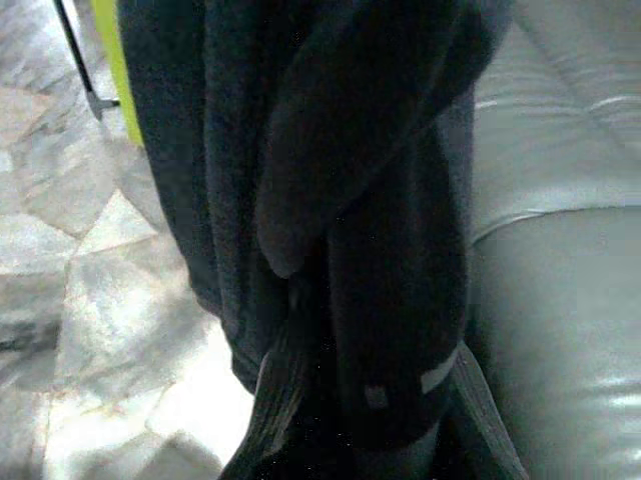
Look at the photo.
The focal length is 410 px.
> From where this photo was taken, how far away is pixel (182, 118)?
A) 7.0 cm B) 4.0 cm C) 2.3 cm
A) 7.0 cm
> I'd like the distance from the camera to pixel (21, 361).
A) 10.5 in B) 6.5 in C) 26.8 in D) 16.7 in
C) 26.8 in
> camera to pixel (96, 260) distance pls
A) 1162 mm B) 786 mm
B) 786 mm
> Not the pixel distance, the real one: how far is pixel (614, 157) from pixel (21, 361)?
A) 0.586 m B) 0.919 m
B) 0.919 m
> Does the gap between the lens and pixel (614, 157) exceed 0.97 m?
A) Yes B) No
B) No
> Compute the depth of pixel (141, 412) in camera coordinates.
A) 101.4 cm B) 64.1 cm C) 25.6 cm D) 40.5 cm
B) 64.1 cm
